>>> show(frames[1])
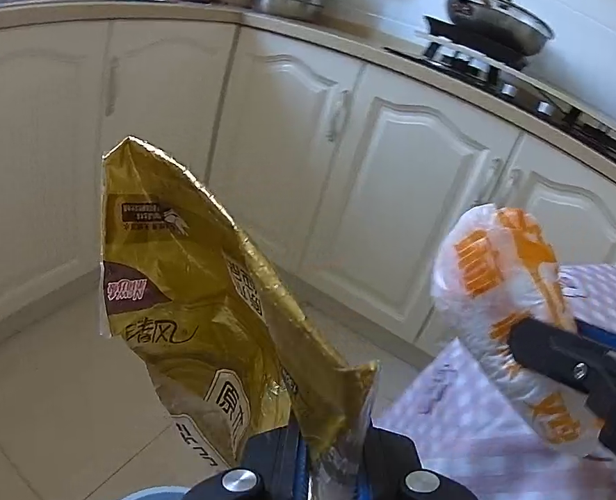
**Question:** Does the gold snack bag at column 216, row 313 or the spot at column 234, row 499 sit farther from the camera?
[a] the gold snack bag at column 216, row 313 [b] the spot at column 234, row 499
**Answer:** [a] the gold snack bag at column 216, row 313

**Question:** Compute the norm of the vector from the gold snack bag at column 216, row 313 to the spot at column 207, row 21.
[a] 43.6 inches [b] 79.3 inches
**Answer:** [a] 43.6 inches

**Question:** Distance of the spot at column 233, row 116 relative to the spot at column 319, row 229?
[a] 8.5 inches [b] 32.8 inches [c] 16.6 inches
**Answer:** [c] 16.6 inches

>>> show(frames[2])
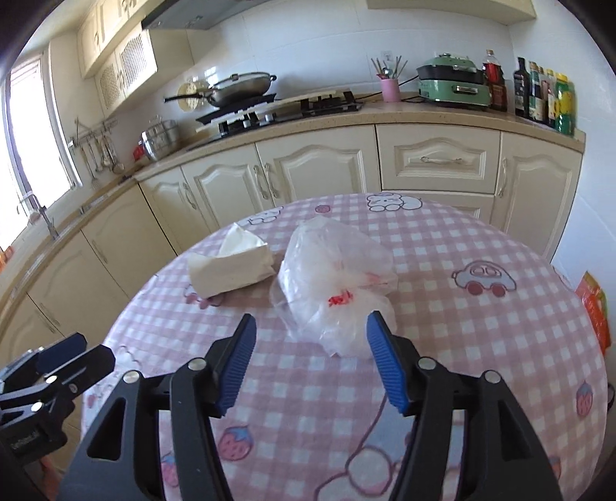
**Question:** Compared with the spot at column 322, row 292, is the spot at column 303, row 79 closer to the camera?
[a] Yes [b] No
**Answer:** [b] No

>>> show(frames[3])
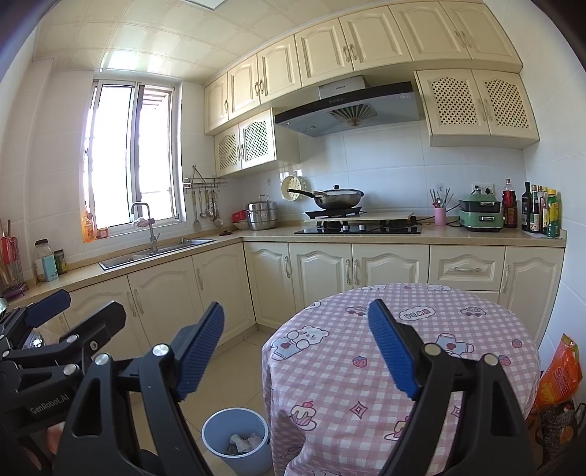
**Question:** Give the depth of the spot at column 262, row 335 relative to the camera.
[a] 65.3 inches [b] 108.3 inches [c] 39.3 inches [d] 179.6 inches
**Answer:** [a] 65.3 inches

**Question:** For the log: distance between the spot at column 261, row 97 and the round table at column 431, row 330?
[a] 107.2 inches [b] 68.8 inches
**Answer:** [b] 68.8 inches

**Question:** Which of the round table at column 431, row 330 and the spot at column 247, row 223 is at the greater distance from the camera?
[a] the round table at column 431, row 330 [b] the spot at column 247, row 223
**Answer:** [b] the spot at column 247, row 223

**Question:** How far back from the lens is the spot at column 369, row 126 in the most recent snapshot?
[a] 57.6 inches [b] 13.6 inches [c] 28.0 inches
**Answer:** [a] 57.6 inches

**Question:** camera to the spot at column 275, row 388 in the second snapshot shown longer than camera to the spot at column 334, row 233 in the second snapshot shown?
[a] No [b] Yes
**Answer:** [a] No

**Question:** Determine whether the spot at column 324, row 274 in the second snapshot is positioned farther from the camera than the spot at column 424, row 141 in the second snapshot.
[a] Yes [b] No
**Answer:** [b] No

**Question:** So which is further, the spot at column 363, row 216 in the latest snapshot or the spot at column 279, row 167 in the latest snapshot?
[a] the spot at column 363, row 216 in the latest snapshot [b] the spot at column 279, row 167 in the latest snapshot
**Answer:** [b] the spot at column 279, row 167 in the latest snapshot

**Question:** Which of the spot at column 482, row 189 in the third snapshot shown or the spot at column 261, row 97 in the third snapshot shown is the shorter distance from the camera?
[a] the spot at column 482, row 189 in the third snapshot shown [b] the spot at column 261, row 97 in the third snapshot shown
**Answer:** [a] the spot at column 482, row 189 in the third snapshot shown

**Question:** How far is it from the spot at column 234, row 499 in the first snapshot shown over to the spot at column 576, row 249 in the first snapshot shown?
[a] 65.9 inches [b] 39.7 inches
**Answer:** [b] 39.7 inches

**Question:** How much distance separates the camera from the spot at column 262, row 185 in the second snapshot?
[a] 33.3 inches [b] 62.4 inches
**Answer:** [a] 33.3 inches

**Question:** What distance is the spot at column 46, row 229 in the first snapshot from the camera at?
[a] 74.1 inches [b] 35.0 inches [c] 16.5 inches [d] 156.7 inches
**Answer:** [b] 35.0 inches

